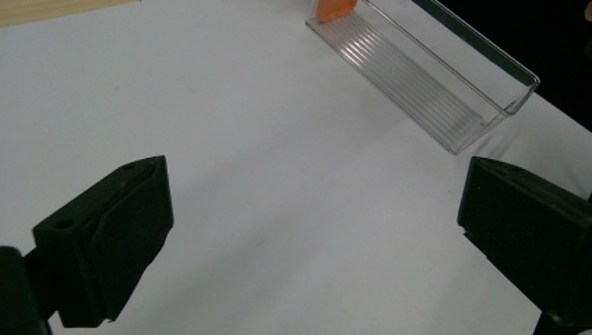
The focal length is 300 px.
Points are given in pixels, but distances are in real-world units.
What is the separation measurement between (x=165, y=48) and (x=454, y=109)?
1.135 ft

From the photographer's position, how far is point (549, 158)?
0.380 meters

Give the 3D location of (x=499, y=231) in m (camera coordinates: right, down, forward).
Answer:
(0.050, 0.016, 0.074)

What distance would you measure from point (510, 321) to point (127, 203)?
0.309 meters

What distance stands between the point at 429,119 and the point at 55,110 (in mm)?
372

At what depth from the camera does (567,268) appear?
60 mm

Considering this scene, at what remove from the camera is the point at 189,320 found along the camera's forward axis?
0.195 meters

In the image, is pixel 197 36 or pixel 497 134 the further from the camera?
pixel 497 134

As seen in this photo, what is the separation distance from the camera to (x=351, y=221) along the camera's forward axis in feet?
0.861

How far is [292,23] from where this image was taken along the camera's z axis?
1.280 feet

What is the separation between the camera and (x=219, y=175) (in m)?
0.254

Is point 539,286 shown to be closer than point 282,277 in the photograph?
Yes

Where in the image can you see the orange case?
(334,7)

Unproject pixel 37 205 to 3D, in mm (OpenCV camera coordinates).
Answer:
(-178, 26, 206)

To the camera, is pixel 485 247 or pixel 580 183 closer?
pixel 485 247

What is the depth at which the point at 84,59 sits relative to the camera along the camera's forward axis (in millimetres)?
280

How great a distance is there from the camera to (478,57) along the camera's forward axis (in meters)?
0.461

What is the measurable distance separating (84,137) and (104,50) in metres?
0.103

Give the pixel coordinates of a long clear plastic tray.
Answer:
[426, 74]
